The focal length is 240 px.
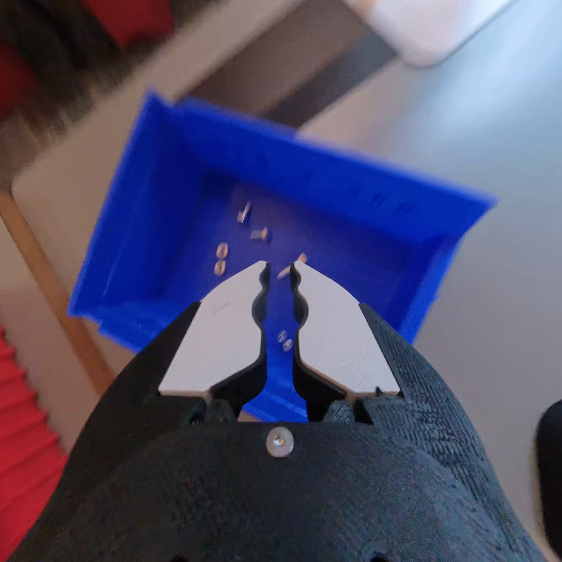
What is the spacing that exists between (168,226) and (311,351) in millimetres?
259

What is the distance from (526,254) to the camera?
9.54 inches

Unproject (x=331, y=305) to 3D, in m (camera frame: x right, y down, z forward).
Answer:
(0.020, 0.010, 0.095)

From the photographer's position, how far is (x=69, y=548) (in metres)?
0.04

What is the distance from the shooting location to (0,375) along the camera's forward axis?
290 millimetres

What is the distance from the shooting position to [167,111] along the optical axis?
0.21 metres

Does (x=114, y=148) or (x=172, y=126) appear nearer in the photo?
(x=172, y=126)

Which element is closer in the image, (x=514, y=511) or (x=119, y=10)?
(x=514, y=511)

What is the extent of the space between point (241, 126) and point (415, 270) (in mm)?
206

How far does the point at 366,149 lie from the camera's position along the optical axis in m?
0.27

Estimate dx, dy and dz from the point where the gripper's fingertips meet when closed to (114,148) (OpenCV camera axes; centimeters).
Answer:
(-22.5, -17.1, 17.6)

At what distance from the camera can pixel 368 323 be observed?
0.284 ft

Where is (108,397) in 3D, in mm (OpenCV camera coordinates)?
(-45, 30, 62)

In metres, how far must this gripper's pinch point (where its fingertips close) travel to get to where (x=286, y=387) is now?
0.14

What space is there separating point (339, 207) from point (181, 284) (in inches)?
8.43

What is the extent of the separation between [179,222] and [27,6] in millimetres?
1772

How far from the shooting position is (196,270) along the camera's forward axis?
298 mm

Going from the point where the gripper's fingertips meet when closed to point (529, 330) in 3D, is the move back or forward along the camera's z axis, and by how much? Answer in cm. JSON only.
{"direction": "forward", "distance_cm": 9.7}

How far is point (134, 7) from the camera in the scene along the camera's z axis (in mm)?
1005

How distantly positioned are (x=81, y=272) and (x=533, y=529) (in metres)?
0.51

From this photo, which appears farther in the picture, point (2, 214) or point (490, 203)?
point (2, 214)

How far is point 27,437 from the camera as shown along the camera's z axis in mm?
281

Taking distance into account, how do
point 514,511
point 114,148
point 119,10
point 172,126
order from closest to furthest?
point 172,126 < point 514,511 < point 114,148 < point 119,10

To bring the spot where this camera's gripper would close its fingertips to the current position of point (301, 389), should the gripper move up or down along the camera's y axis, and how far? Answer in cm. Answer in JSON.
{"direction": "down", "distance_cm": 4.3}

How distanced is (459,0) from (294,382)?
418mm

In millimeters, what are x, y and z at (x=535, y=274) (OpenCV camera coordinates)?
(260, -6, 241)

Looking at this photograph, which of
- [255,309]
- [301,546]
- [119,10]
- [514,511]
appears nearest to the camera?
[301,546]
